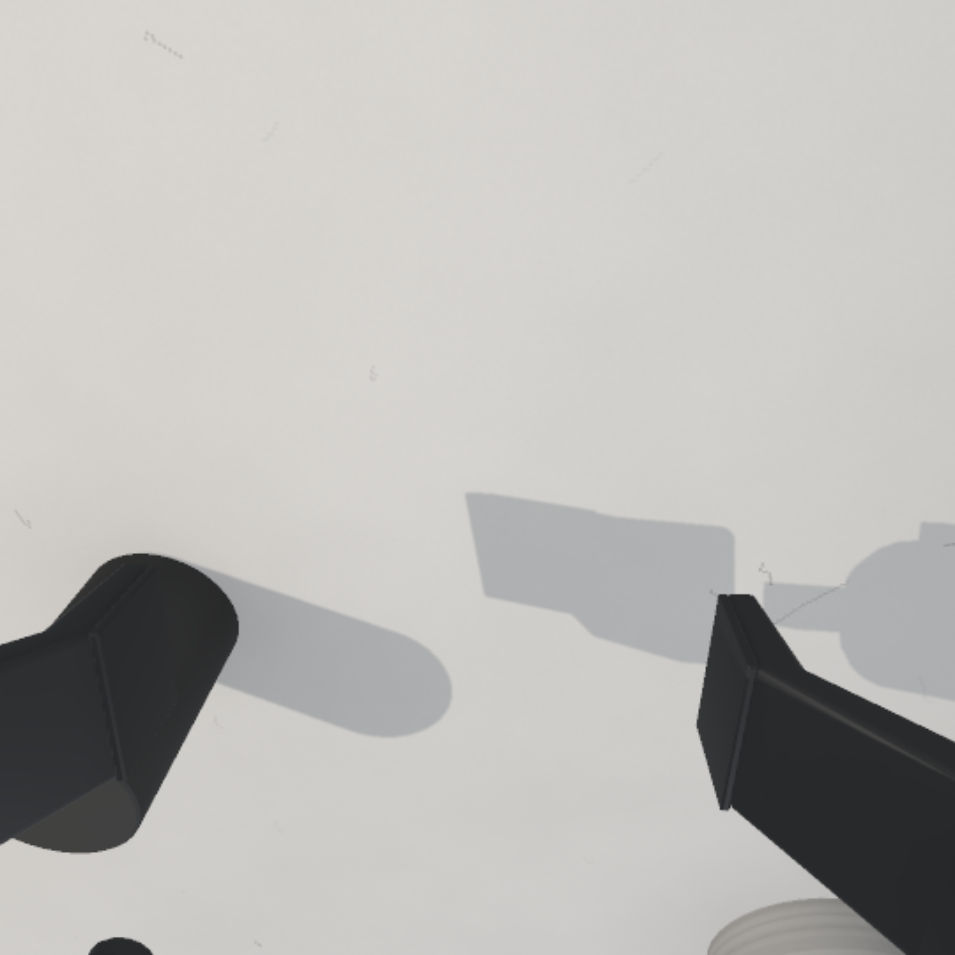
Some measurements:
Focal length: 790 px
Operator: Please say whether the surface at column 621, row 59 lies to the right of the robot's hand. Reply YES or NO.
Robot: YES
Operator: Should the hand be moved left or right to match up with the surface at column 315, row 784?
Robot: left
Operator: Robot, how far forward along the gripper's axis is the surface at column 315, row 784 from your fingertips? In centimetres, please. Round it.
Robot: 6 centimetres
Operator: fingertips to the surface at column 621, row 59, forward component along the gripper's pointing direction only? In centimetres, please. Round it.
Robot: 3 centimetres
